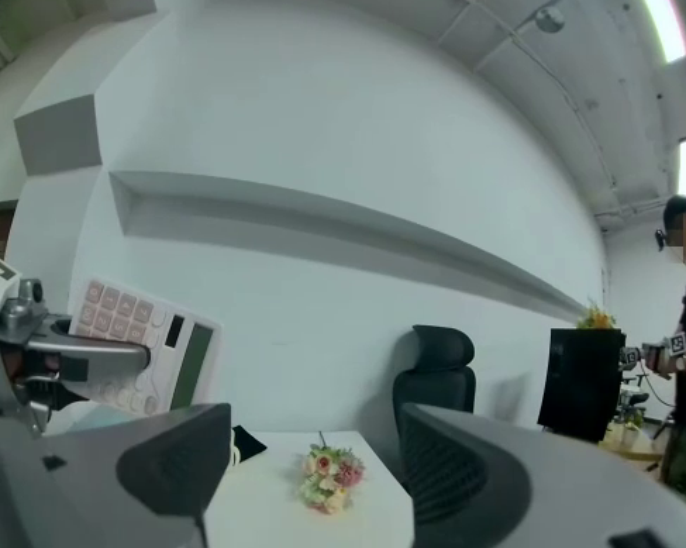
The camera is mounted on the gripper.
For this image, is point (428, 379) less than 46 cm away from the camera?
no
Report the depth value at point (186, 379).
Estimated at 14.7 cm.
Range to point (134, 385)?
That's 11.8 cm.
